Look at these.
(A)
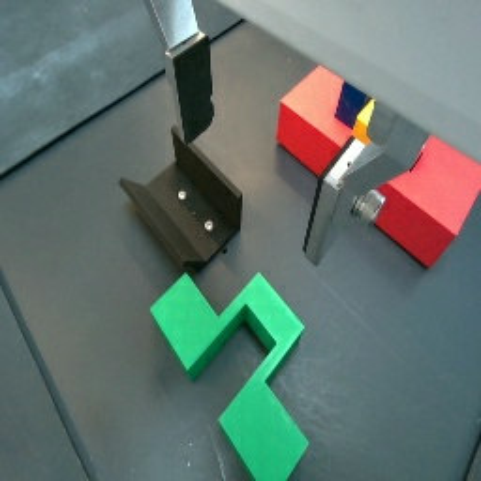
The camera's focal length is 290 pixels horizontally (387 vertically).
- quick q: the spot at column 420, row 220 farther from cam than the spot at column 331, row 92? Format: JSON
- {"value": false}
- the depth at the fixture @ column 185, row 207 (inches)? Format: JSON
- {"value_in": 14.3}
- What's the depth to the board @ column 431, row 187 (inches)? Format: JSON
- {"value_in": 12.5}
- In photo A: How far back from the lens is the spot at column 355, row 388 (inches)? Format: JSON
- {"value_in": 11.0}
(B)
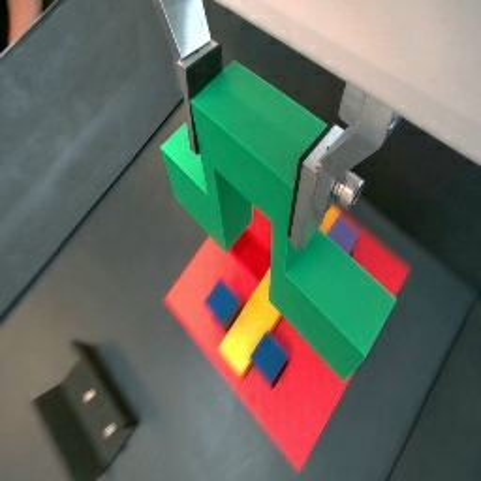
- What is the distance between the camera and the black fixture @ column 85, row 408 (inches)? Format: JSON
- {"value_in": 16.5}
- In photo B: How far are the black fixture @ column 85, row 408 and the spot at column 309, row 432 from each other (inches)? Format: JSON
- {"value_in": 12.4}
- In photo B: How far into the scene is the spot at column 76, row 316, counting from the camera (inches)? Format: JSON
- {"value_in": 18.5}
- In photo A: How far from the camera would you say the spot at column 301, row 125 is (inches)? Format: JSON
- {"value_in": 14.7}
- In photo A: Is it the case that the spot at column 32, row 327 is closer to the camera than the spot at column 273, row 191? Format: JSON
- {"value": true}
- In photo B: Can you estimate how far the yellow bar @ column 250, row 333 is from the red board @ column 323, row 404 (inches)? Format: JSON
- {"value_in": 4.2}
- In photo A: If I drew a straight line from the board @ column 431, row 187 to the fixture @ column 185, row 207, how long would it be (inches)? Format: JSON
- {"value_in": 11.1}
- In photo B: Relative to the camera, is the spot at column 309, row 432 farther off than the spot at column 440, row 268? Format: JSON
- {"value": false}
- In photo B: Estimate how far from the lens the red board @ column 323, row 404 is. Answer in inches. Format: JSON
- {"value_in": 13.4}
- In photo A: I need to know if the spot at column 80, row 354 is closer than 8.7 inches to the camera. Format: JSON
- {"value": false}
